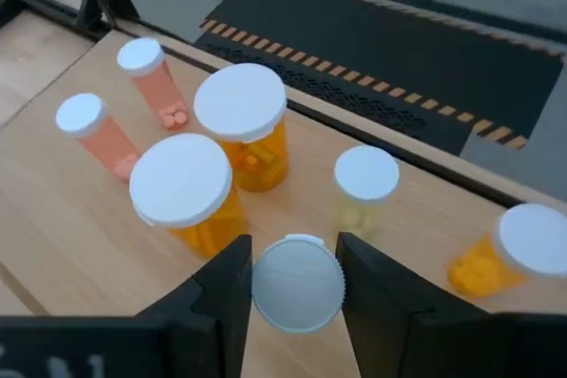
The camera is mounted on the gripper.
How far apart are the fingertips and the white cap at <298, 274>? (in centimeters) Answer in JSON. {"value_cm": 1.8}
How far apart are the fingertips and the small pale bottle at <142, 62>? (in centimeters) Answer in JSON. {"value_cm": 14.7}
